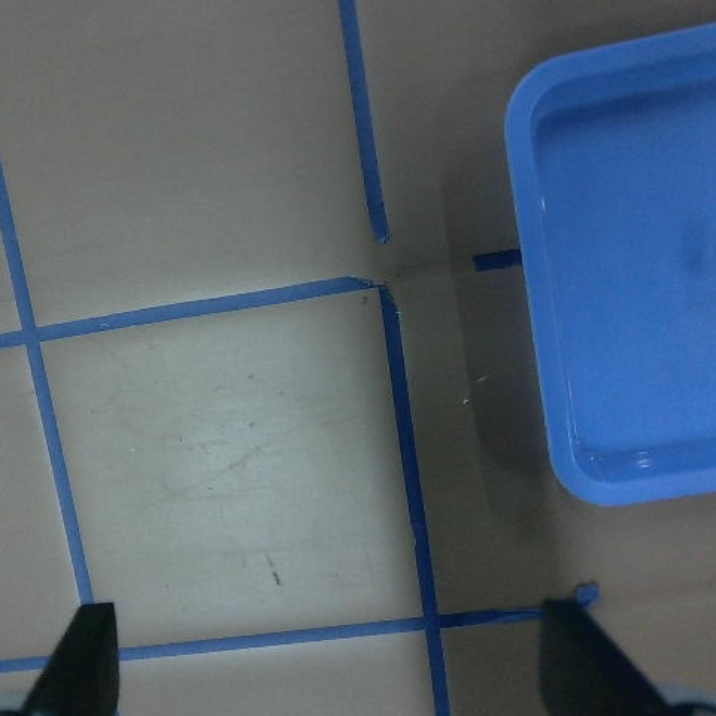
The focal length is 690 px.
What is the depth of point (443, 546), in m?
0.469
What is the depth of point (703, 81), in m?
0.405
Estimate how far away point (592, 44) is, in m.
0.410
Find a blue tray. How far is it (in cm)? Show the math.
Position in the image: (630, 133)
Opposite edges: (628, 42), (628, 501)
Size in pixels = 501 - 42 = 459 px
Actual size ~ 26.5 cm
Depth = focal length * actual size / size in pixels = 690 * 26.5 / 459 = 39.8 cm
